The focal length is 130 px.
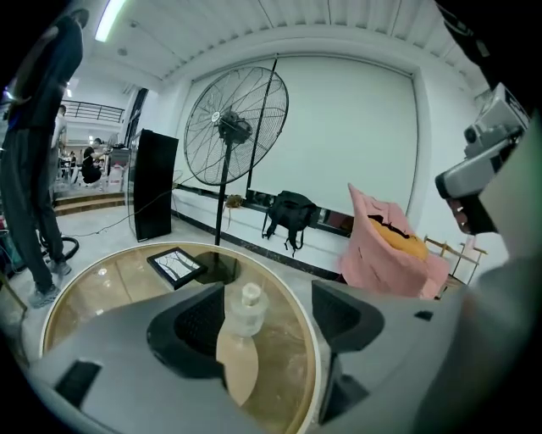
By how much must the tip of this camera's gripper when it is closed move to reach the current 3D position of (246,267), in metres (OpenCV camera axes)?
(-0.099, 0.124, 0.319)

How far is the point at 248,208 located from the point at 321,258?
3.438 feet

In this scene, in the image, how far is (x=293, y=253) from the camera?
1.247m

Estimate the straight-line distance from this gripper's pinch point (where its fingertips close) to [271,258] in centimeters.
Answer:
132.0

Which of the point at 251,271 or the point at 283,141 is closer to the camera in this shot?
the point at 251,271

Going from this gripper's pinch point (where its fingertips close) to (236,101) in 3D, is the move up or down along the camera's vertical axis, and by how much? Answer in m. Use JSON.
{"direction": "up", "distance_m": 0.794}

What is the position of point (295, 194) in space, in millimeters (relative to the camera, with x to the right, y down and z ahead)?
(250, -238, 1294)

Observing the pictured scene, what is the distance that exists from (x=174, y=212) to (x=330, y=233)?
7.920ft

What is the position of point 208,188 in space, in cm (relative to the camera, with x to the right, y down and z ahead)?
(-96.9, -44.5, 182.1)

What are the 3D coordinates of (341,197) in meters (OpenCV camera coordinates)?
(0.724, -0.212, 1.218)

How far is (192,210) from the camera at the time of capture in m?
1.690

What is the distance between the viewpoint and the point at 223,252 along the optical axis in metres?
0.456

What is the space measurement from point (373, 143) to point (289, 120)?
0.961 m

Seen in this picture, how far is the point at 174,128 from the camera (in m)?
1.881

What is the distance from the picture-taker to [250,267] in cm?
42.6

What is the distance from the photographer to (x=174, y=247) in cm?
39.9

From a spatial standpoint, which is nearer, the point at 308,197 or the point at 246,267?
the point at 246,267

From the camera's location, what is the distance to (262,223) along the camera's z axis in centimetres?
134.5

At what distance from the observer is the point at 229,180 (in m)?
0.670

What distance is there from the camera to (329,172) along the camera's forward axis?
1.218m

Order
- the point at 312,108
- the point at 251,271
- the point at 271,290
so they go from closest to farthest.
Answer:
the point at 271,290 < the point at 251,271 < the point at 312,108

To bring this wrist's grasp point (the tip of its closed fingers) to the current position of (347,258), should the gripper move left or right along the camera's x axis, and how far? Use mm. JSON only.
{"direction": "right", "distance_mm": 496}

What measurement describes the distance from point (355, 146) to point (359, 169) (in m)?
0.255

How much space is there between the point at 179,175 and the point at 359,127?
9.240 feet

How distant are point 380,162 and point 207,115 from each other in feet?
5.181

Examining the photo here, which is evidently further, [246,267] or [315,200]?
[315,200]

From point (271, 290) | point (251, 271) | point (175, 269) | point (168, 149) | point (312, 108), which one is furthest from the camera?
point (312, 108)
